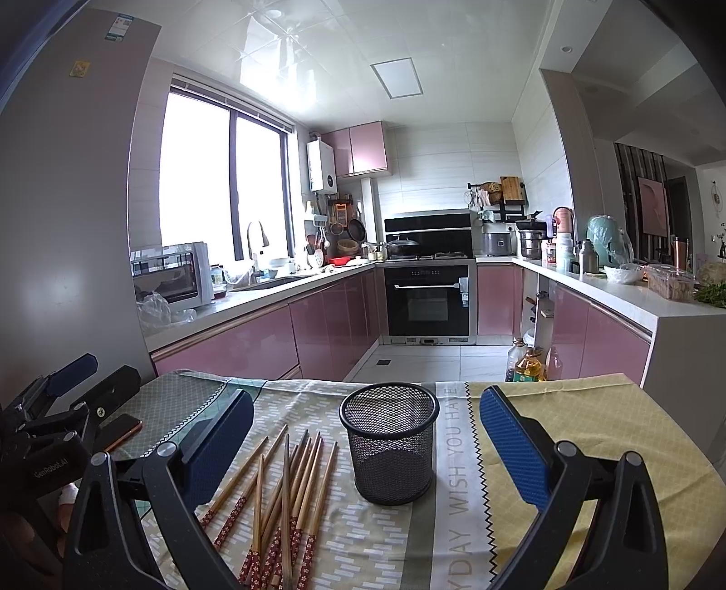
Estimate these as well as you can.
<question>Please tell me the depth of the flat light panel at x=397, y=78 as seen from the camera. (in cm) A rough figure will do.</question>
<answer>157 centimetres</answer>
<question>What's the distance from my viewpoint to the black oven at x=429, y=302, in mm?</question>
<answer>2456 millimetres</answer>
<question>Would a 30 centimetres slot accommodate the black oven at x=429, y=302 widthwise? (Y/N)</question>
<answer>N</answer>
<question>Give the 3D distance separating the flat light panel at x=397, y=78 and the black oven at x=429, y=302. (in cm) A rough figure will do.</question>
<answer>196 centimetres</answer>
